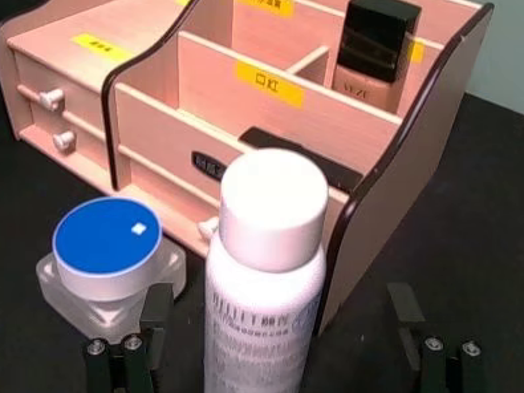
How wide should I open the fingers to get around the blue lid at (106,235), in centimeters?
Answer:
about 5.3cm
Which is closer to where the photo was taken from, the blue lid at (106,235) or the bottle at (265,264)?
Answer:
the bottle
Please determine how far apart the bottle at (265,264) and the blue lid at (106,235) are. (Unit: centimeters)
Answer:
about 12.3cm
